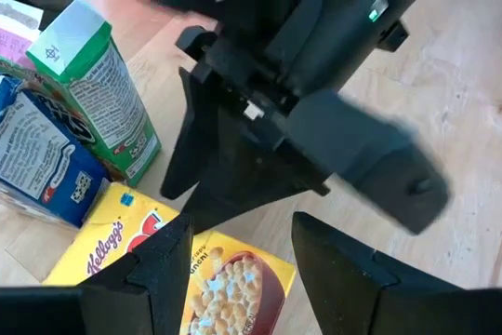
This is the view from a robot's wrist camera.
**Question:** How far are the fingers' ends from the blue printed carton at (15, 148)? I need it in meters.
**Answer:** Estimated at 0.105 meters.

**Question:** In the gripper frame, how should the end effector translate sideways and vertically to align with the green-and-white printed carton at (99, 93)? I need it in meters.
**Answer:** Go 0.067 meters left and 0.040 meters up.

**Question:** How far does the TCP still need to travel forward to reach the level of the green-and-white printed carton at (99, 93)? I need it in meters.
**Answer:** 0.058 meters forward.

